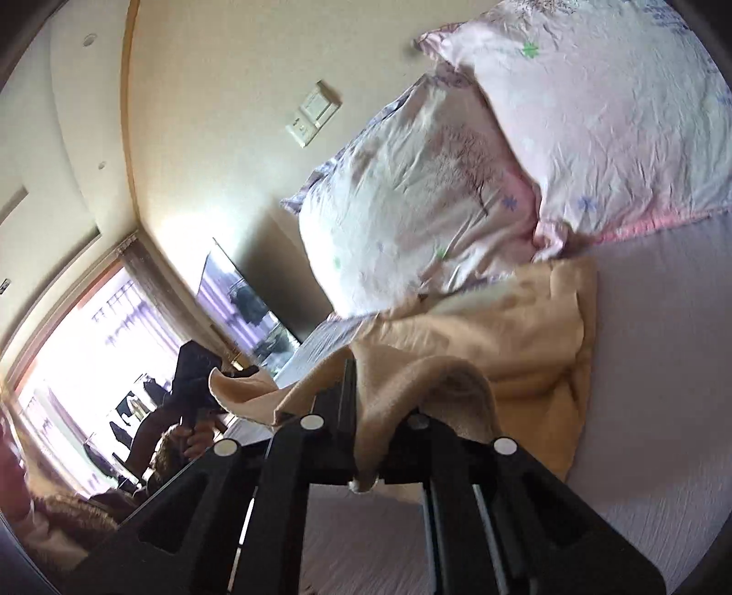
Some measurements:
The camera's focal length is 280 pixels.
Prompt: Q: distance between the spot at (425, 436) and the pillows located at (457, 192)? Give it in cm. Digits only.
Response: 37.2

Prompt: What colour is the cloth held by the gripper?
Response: Tan

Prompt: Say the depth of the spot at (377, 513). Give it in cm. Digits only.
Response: 18.2

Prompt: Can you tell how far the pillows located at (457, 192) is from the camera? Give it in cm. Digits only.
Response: 37.2

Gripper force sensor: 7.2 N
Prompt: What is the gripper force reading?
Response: The gripper force sensor reads 7.2 N.

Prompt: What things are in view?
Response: Pillows, bed, cloth, gripper, wall switches, window, curtains, person

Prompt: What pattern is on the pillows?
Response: Small flowers and plant designs

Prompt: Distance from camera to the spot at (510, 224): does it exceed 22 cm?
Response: yes

